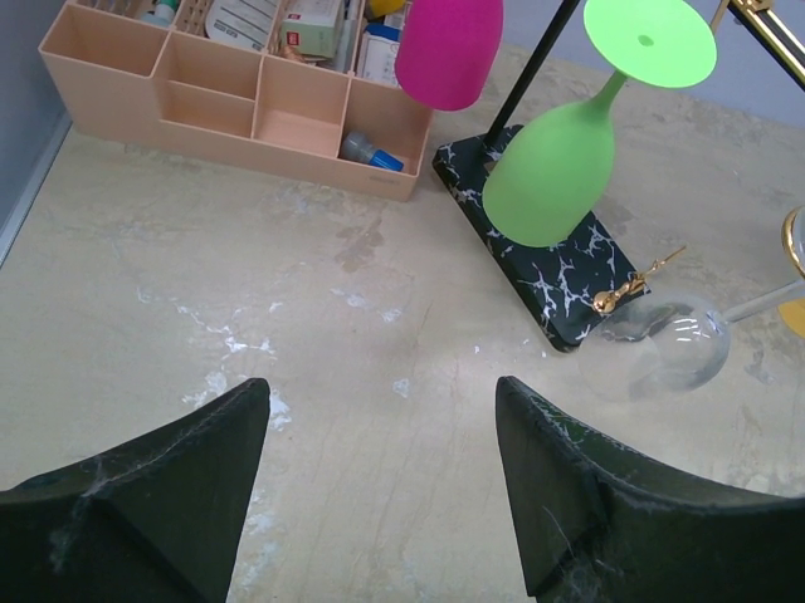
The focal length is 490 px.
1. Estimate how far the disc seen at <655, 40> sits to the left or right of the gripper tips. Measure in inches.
Right: 5.6 inches
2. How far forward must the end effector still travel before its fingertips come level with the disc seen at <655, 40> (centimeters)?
Approx. 19.6 centimeters
